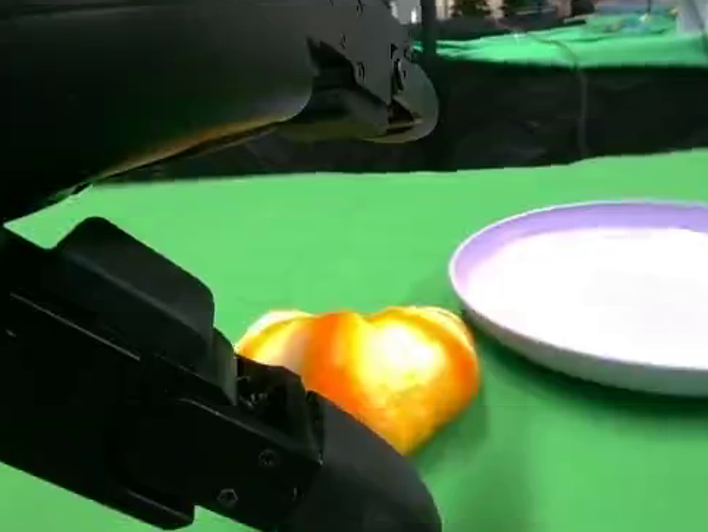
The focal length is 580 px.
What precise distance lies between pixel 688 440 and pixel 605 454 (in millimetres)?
31

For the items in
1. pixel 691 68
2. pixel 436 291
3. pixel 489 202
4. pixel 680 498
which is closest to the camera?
pixel 680 498

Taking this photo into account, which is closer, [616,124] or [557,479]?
[557,479]

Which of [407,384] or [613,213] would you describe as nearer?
[407,384]

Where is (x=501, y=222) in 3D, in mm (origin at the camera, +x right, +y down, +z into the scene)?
(94, -28, 377)

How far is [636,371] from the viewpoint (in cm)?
22.1

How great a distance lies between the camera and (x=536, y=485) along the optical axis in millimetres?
197

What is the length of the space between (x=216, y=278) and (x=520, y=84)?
73.8 centimetres

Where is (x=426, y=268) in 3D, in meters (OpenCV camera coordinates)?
(0.047, 0.002, 0.387)

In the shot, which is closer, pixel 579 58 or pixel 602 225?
pixel 602 225

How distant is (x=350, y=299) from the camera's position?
0.353 metres

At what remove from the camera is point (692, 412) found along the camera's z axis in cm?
22.4

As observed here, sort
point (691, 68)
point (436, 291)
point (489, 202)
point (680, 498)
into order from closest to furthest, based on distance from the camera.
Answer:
point (680, 498) → point (436, 291) → point (489, 202) → point (691, 68)

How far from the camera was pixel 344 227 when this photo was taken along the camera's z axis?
486 millimetres

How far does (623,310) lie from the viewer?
302 mm

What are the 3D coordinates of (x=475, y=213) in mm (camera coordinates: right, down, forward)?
(98, -43, 480)

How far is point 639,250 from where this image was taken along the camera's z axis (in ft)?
1.177

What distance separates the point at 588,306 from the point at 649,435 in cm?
10.4

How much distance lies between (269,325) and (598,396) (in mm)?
138

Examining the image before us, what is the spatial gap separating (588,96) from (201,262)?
77.3 centimetres

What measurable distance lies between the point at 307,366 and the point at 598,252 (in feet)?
0.759

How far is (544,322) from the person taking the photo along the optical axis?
0.979 feet

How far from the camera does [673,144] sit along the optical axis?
97.0cm
